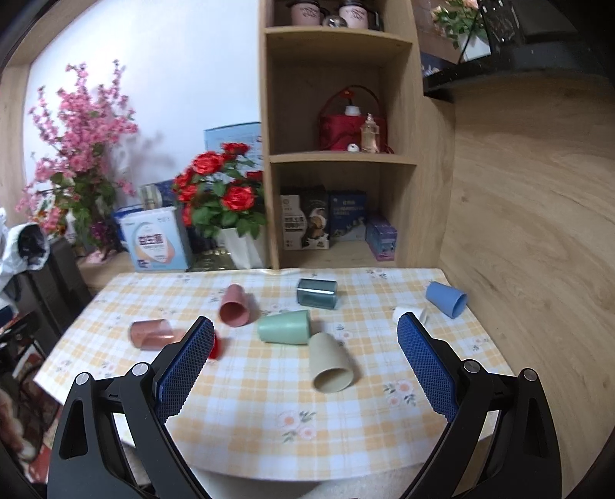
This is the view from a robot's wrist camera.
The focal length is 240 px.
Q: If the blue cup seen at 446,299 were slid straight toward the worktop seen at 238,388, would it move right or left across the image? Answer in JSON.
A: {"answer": "left"}
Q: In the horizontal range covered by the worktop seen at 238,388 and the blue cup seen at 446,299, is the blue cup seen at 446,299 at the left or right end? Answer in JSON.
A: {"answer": "right"}
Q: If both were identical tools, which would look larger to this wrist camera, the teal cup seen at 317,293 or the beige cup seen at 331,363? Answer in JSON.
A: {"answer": "the beige cup"}
